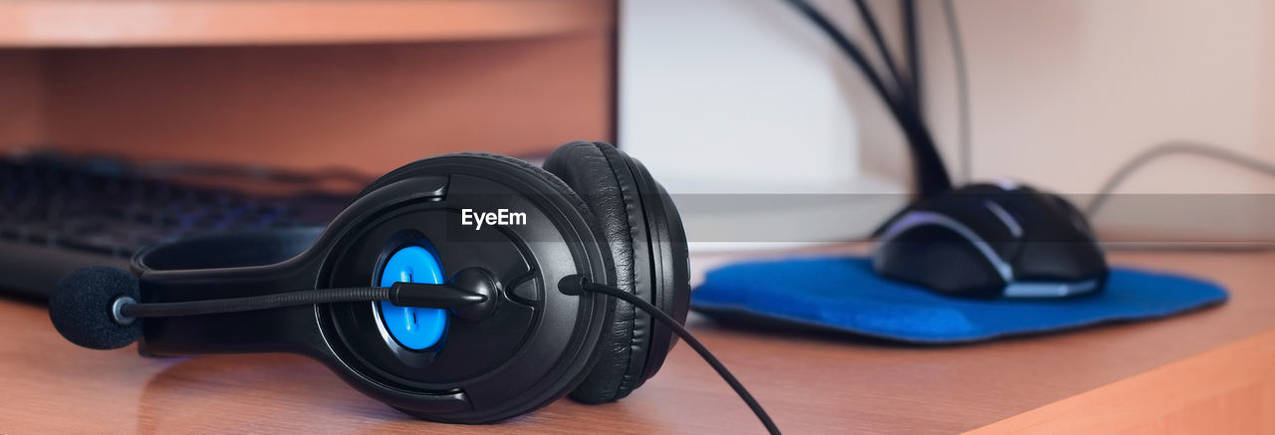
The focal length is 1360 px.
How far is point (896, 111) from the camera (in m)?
0.827
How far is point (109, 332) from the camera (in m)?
0.427
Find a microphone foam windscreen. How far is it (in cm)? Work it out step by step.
Position in the image: (94, 308)
Opposite edges: (53, 296), (140, 322)
Size in the image = sqrt((140 - 53)^2 + (322 - 296)^2) = 91 px
Real size ≈ 2.9 cm
Depth = focal length * real size / size in the image = 1360 * 2.9 / 91 = 43.3 cm
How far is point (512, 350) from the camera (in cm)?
38.9
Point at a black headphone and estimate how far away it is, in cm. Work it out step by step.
Position in the image: (458, 290)
Opposite edges: (50, 311), (687, 270)
Size in the image = sqrt((687 - 50)^2 + (311 - 270)^2) = 638 px
Real size ≈ 18.8 cm
Depth = focal length * real size / size in the image = 1360 * 18.8 / 638 = 40.1 cm
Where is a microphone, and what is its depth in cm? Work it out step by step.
Position in the image: (122, 313)
Opposite edges: (49, 309), (492, 294)
Size in the image = sqrt((492 - 49)^2 + (309 - 294)^2) = 443 px
Real size ≈ 13.8 cm
Depth = focal length * real size / size in the image = 1360 * 13.8 / 443 = 42.4 cm
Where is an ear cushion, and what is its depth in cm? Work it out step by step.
Position in the image: (629, 262)
Opposite edges: (601, 144), (627, 394)
Size in the image = sqrt((627 - 601)^2 + (394 - 144)^2) = 251 px
Real size ≈ 7.6 cm
Depth = focal length * real size / size in the image = 1360 * 7.6 / 251 = 41.2 cm
